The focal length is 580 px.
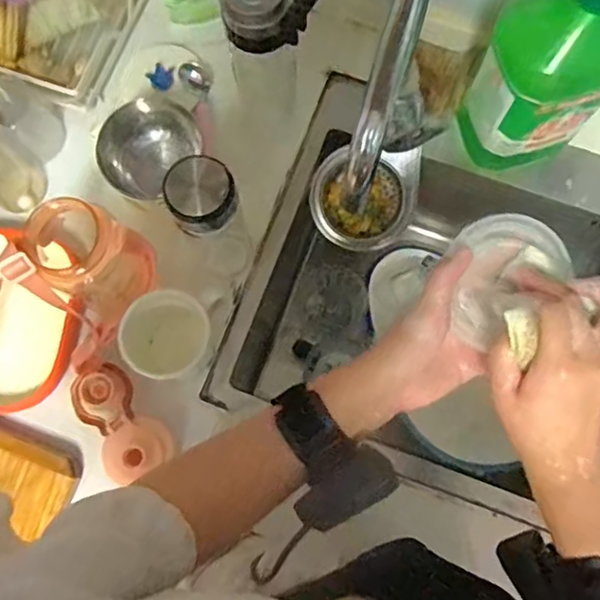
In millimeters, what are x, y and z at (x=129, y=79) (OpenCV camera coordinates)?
(-225, -292, 774)

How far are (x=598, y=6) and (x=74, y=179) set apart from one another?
60.9cm

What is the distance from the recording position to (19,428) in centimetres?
65.1

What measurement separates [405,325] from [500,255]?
0.301 ft

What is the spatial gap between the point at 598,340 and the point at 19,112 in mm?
651

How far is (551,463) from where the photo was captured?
1.215 ft

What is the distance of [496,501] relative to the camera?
0.651 m

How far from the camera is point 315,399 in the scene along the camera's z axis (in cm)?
40.2

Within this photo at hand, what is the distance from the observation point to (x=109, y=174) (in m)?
0.637

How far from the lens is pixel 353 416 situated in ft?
1.360

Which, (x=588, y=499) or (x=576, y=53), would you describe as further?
(x=576, y=53)

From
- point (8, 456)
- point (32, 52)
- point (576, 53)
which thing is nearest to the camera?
point (576, 53)

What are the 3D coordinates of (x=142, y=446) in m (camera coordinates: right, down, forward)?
(-0.163, 0.152, 0.604)

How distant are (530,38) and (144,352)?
0.516 metres

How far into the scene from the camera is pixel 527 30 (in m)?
0.538

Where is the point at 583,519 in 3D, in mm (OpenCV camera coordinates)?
(177, 137, 365)

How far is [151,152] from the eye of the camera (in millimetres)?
689

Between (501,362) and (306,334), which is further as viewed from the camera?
(306,334)

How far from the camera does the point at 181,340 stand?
68.4 centimetres

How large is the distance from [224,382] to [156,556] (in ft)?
1.005

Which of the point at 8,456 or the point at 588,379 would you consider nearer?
the point at 588,379

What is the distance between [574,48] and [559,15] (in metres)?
0.035

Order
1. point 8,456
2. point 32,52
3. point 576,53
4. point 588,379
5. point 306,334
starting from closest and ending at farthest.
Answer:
1. point 588,379
2. point 576,53
3. point 8,456
4. point 32,52
5. point 306,334
